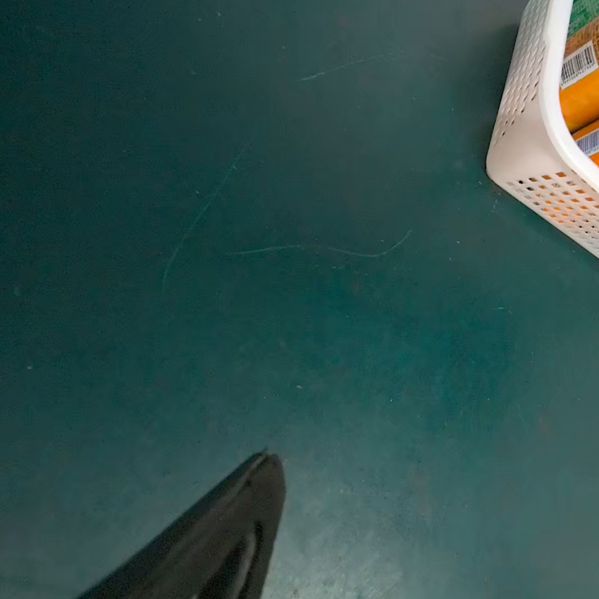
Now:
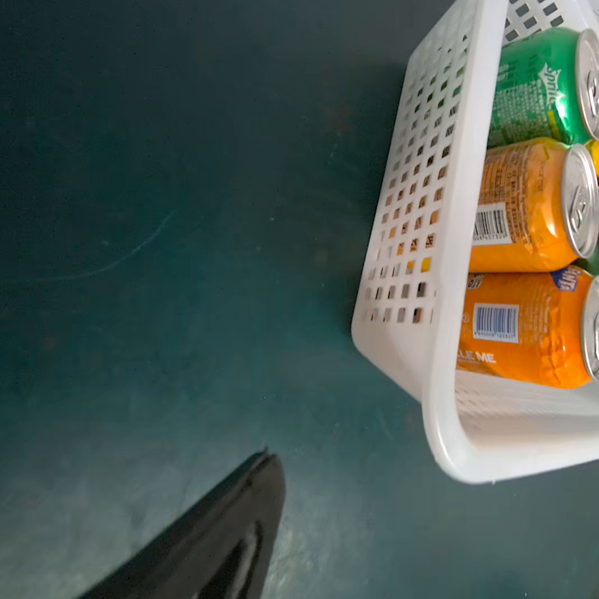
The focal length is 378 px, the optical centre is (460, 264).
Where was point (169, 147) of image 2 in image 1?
[414, 194]
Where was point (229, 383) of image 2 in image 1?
[429, 342]
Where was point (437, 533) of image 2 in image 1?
[563, 541]
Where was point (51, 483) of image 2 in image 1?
[347, 367]
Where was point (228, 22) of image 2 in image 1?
[446, 129]
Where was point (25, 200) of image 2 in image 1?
[358, 214]
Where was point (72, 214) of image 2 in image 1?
[373, 224]
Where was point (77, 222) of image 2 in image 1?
[374, 228]
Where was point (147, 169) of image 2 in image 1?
[404, 205]
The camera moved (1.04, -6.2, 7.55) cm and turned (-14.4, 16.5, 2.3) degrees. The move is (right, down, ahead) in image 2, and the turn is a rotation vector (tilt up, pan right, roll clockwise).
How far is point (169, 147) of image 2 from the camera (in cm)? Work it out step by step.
Same point in image 1: (414, 194)
Lens distortion: small, but non-square pixels can throw off triangulation
Estimated depth ≈ 15.3 cm
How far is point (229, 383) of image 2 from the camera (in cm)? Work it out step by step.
Same point in image 1: (429, 342)
Lens distortion: small, but non-square pixels can throw off triangulation
Estimated depth ≈ 16.9 cm
